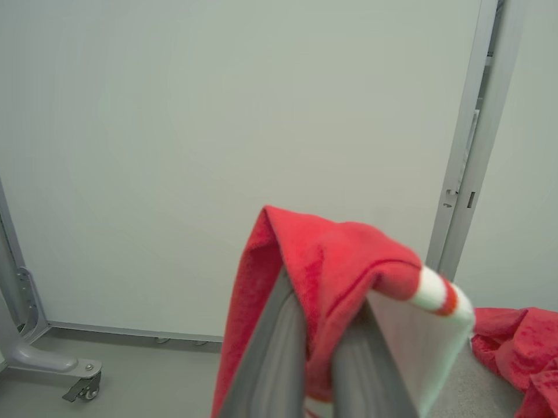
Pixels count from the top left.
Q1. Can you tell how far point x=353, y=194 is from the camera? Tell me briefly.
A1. The camera is 58.8 centimetres from point x=353, y=194.

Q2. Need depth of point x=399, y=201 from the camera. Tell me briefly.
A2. It's about 58.1 centimetres away.

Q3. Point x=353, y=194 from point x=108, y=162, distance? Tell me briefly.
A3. Around 51.5 centimetres, point to point.

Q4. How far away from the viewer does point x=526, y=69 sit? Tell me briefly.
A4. I'd estimate 46.8 centimetres.

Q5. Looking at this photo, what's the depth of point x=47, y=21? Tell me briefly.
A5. I'd say 53.3 centimetres.

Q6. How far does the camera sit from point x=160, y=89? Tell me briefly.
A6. It's 55.8 centimetres away.

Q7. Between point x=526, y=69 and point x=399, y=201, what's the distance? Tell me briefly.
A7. 33.6 centimetres or so.

